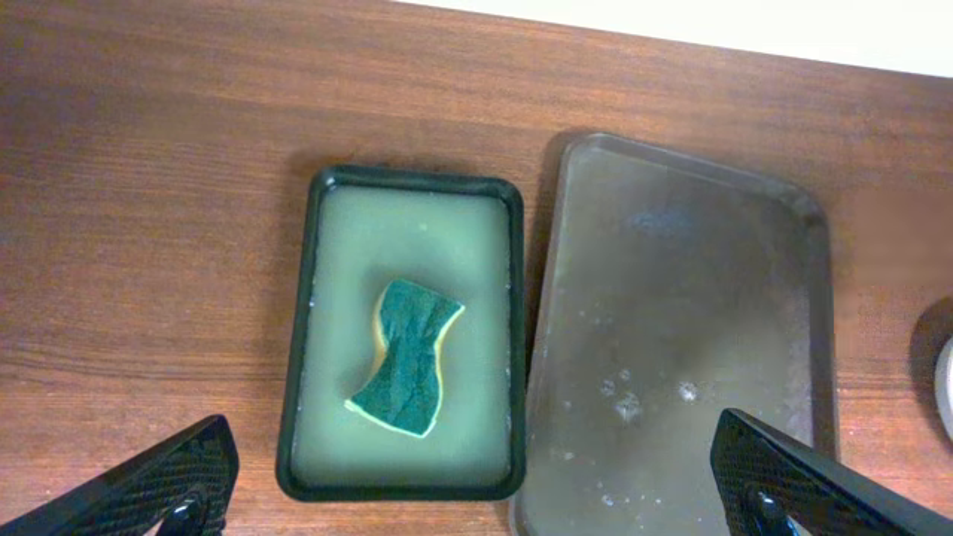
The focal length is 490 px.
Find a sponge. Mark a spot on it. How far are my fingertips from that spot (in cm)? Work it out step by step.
Where the fingertips would meet: at (472, 439), depth: about 9.5 cm
Sponge: at (405, 358), depth: about 39.4 cm
Ahead = object depth - fingertip depth = 39.4 - 9.5 = 29.9 cm
Right of the fingertips: about -5.8 cm
Down from the fingertips: about 3.9 cm
Total distance = sqrt(ahead^2 + right^2 + down^2) = sqrt(29.9^2 + (-5.8)^2 + 3.9^2) = 30.7 cm
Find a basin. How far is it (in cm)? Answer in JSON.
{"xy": [306, 298], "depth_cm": 40.1}
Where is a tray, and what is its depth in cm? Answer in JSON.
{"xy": [685, 298], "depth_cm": 48.3}
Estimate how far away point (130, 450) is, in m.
0.367
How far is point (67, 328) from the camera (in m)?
0.385
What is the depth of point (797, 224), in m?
0.534
